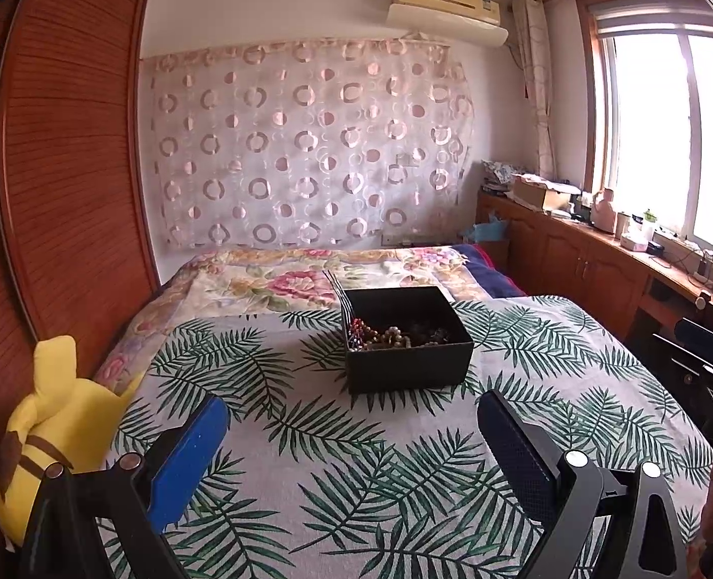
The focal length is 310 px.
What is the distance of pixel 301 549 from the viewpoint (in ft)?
0.524

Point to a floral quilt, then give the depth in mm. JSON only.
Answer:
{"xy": [303, 276], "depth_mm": 1299}

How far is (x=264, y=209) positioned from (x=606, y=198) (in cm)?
214.2

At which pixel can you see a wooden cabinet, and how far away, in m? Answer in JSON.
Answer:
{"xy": [607, 261], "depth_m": 1.101}

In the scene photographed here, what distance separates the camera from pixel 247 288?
1.161 metres

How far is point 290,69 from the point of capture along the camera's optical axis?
1652 millimetres

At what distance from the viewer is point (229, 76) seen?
159.3cm

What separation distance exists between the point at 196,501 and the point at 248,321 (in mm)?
280

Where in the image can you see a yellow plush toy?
(45, 438)

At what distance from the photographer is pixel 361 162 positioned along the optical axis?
2014mm

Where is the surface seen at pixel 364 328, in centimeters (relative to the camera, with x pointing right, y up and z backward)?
(0.9, -4.7, -37.1)

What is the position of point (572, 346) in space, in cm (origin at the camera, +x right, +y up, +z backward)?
(31.3, -7.8, -36.6)

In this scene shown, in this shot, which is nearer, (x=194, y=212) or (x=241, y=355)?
(x=241, y=355)

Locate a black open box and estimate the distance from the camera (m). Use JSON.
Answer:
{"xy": [407, 362], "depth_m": 0.293}

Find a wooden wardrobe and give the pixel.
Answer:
[60, 165]

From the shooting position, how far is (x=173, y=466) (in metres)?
0.065

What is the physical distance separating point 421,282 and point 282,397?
3.316 ft

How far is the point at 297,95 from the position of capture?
5.719 ft

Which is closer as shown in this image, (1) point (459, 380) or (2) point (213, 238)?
(1) point (459, 380)

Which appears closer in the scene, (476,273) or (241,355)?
(241,355)

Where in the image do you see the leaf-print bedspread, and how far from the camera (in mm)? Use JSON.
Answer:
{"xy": [354, 469], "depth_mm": 227}

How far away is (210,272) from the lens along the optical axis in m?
1.226

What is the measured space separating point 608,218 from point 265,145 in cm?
211.9
